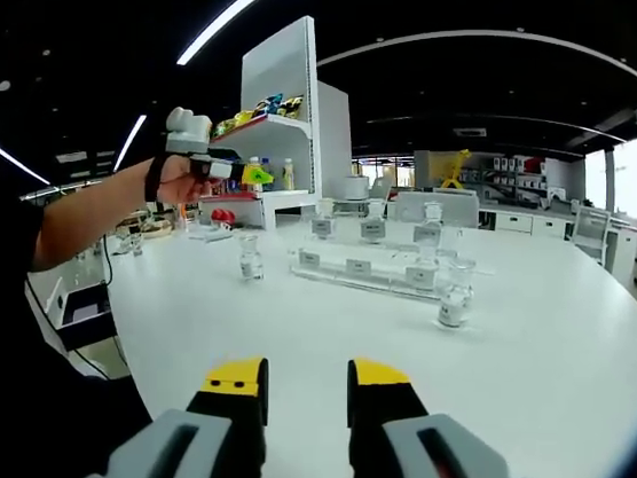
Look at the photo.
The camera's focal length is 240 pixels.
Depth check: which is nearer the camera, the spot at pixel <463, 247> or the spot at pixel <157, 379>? It looks like the spot at pixel <157, 379> is nearer.
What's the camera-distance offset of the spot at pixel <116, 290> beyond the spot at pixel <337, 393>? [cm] Something like 20.4 centimetres.
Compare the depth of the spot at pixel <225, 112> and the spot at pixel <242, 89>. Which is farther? The spot at pixel <225, 112>.
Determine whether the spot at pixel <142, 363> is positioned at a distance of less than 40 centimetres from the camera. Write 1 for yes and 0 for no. 1
